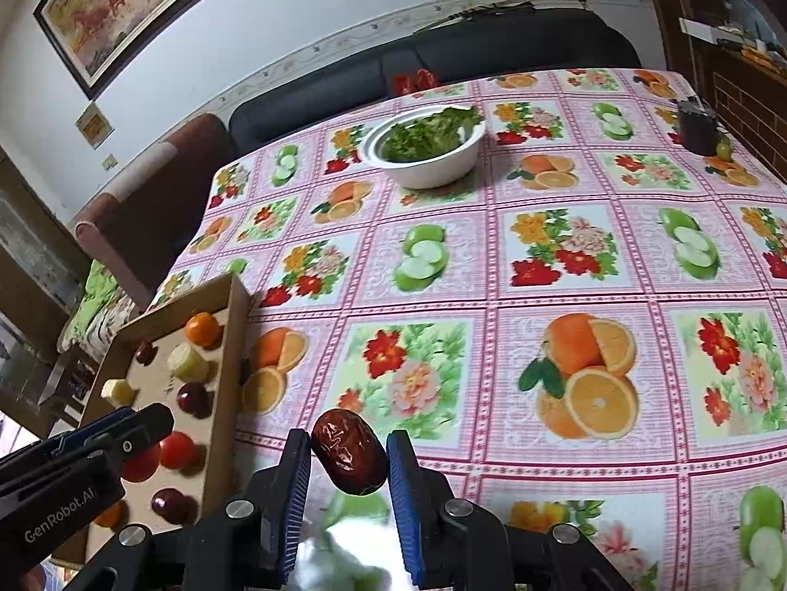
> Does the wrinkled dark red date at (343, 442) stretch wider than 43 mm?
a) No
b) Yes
a
